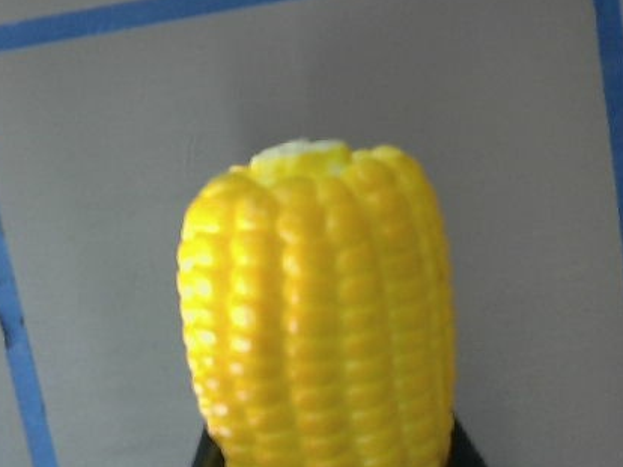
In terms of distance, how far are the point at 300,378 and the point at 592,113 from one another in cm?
17.3

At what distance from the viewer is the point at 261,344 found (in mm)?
110

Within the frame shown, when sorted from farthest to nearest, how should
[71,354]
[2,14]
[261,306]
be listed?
[71,354] > [2,14] > [261,306]

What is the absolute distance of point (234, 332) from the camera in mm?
110

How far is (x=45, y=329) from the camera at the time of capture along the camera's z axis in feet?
0.809

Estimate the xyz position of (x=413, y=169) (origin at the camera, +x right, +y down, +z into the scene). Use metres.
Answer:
(0.017, -0.011, 0.118)

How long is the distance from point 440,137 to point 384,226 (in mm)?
136

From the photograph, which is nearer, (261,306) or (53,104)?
(261,306)

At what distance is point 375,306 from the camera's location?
0.110 m

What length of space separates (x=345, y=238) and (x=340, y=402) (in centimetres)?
2.6

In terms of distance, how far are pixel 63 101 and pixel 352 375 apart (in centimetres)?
16.4

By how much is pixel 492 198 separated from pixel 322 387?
15.0 centimetres

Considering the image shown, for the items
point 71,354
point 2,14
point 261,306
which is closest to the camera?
point 261,306

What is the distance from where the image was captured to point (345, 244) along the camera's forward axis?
4.25 inches

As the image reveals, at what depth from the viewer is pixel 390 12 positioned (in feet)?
0.753

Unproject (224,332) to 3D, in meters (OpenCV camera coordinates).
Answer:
(-0.014, 0.016, 0.111)

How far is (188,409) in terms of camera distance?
0.835 ft

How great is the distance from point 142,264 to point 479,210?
0.119 meters

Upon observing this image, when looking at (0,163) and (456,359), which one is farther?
(456,359)

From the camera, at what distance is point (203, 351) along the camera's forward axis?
0.378 feet

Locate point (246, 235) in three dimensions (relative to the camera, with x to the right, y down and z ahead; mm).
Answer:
(-10, 0, 109)

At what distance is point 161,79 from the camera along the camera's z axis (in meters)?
0.231

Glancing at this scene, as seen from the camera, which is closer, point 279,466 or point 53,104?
point 279,466
